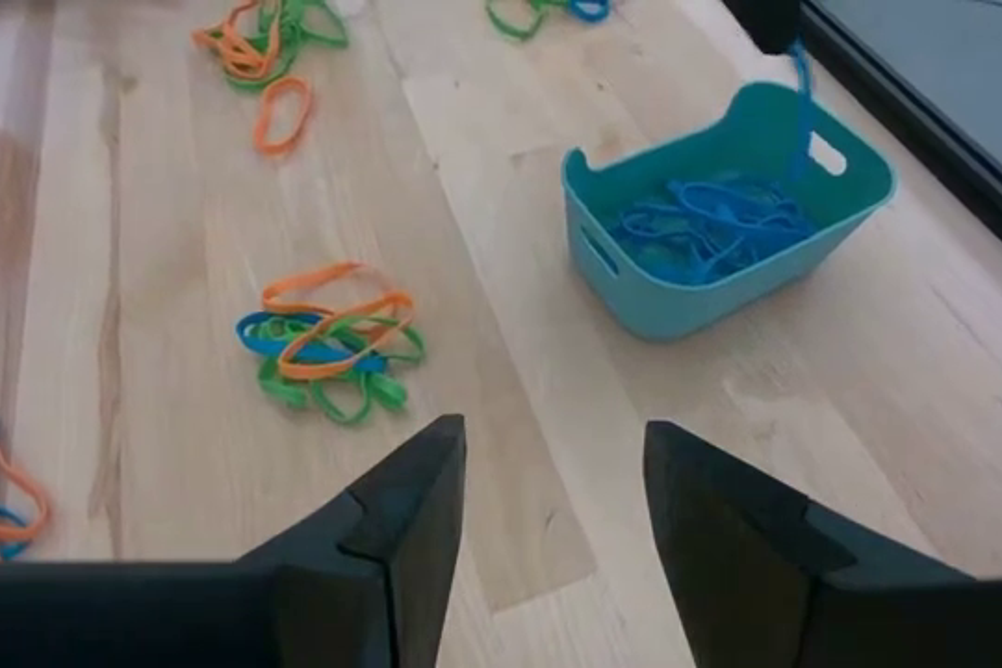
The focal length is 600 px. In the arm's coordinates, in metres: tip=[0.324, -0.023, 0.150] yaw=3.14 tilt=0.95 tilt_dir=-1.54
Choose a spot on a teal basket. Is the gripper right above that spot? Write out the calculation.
Teal basket: at (746, 145)
Where the gripper would land: (546, 605)
Error right in the picture: about 0.127 m
Error up in the picture: about 0.246 m
Picture right, in the arm's axes = (cos(yaw), sin(yaw)) = (cos(3.14), sin(3.14)) = (-1.000, 0.002)
Picture up, in the arm's axes = (-sin(yaw), cos(yaw)) = (-0.002, -1.000)
Move = error right * picture right + error up * picture up = 0.127 * (-1.000, 0.002) + 0.246 * (-0.002, -1.000) = (-0.127, -0.246) m
Goal = tip + move = (0.324, -0.023) + (-0.127, -0.246) = (0.197, -0.269) m
Distance to move = sqrt((-0.127)^2 + (-0.246)^2) = 0.277 m
Lined up (within 0.02 m)? 0.277 >= 0.02, so no
